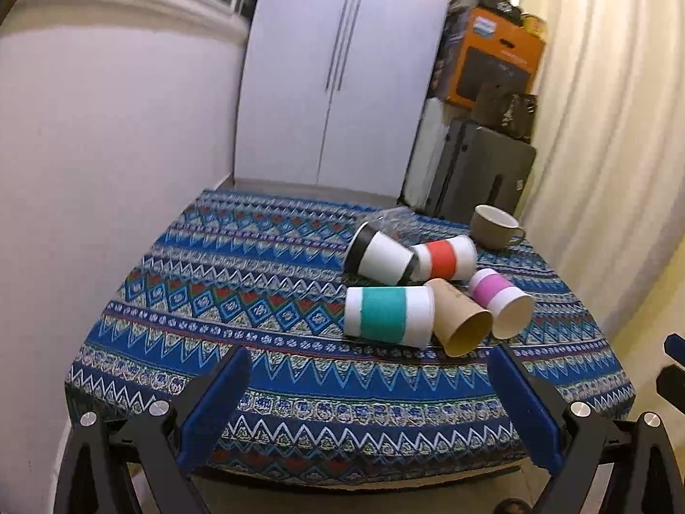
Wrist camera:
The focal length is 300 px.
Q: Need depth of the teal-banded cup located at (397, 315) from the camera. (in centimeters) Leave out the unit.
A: 29.5
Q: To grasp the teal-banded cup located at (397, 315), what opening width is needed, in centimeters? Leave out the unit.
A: 5.9
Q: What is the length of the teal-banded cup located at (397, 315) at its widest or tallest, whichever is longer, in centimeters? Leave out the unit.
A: 9.1
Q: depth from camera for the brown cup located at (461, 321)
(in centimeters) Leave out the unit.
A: 29.8
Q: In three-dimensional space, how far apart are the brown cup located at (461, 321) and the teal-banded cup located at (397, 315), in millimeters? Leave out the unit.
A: 69
